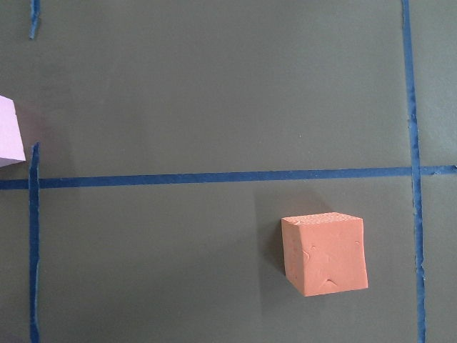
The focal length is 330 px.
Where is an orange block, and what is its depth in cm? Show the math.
Position in the image: (324, 254)
Opposite edges: (284, 257), (364, 250)
Apparent size = sqrt((364 - 284)^2 + (257 - 250)^2) = 80 px
Physical size ≈ 7.7 cm
Distance from the camera = focal length * physical size / apparent size = 330 * 7.7 / 80 = 31.8 cm
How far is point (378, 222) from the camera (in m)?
0.362
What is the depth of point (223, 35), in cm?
35.0
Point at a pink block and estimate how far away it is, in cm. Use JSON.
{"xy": [11, 148], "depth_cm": 30.5}
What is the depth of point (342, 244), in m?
0.297
